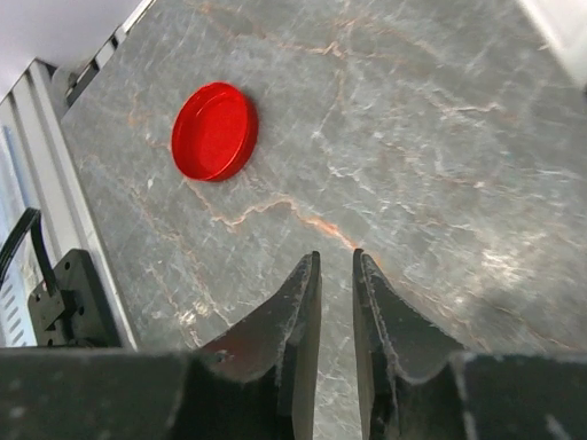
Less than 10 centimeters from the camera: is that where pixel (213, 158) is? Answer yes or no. No
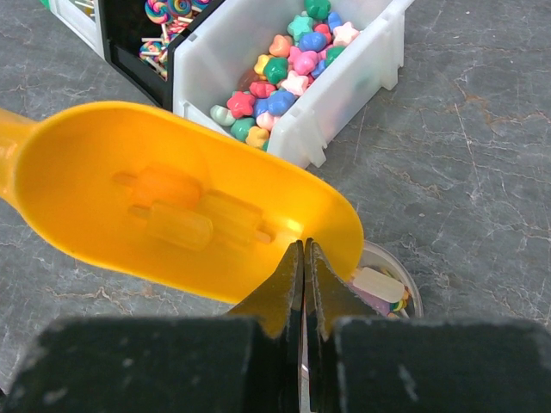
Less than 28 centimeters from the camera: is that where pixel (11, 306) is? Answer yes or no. No
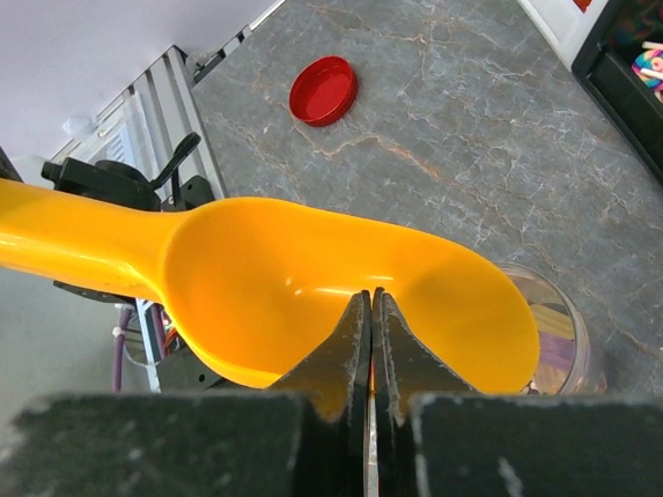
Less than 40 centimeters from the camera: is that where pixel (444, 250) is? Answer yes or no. Yes
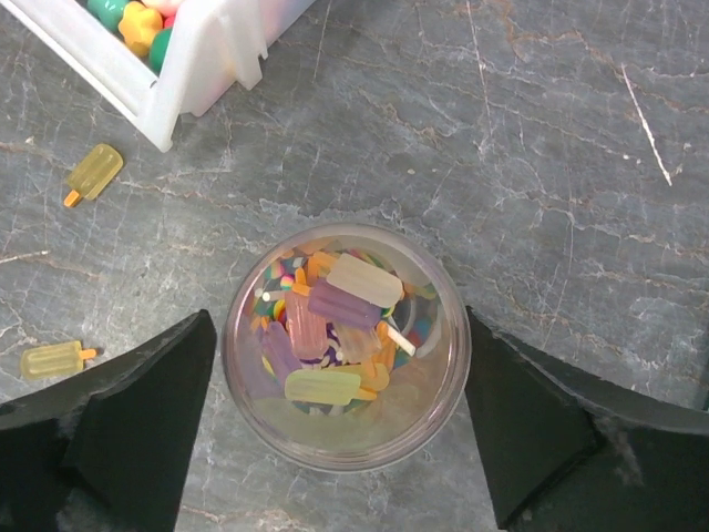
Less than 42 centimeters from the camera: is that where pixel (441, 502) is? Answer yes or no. Yes
